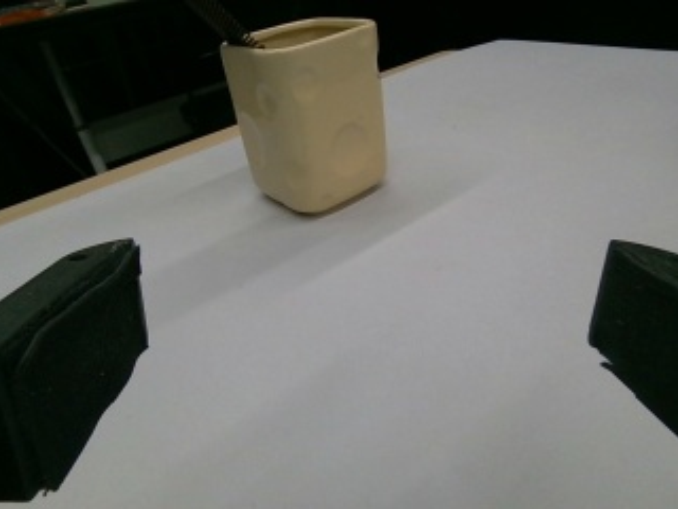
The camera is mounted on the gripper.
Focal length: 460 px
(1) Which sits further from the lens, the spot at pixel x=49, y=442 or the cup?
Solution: the cup
